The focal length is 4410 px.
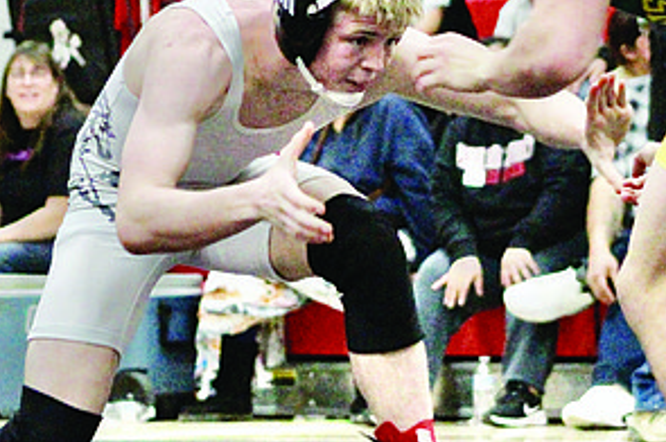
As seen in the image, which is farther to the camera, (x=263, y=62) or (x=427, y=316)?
(x=427, y=316)

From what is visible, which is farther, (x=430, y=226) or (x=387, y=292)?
(x=430, y=226)

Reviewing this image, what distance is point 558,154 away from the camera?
47.4 feet

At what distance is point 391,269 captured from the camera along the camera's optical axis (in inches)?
273

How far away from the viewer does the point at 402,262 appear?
22.9 ft

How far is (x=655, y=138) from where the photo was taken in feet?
42.9

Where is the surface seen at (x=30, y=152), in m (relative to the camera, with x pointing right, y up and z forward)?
(-1.11, 0.25, 16.24)

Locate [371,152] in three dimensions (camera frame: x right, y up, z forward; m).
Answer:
(0.13, 0.24, 15.15)

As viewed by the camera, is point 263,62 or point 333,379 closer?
point 263,62

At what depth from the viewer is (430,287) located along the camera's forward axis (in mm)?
14826

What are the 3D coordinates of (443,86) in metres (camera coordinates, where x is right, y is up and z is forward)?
(0.17, 0.21, 6.83)

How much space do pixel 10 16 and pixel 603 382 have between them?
12081 mm

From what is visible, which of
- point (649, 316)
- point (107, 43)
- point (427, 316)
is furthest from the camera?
point (107, 43)

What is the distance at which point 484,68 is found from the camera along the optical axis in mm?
6479

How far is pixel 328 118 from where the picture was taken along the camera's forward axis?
7.22 meters

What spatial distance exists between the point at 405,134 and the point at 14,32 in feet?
28.2

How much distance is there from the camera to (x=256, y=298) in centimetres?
1556

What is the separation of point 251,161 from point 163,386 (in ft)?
29.0

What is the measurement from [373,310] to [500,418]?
742 centimetres

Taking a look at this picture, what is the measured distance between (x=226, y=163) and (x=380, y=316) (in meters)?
0.38

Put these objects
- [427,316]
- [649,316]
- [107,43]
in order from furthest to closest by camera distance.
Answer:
[107,43]
[427,316]
[649,316]

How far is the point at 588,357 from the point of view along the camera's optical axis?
1499 centimetres

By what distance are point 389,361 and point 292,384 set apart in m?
9.11
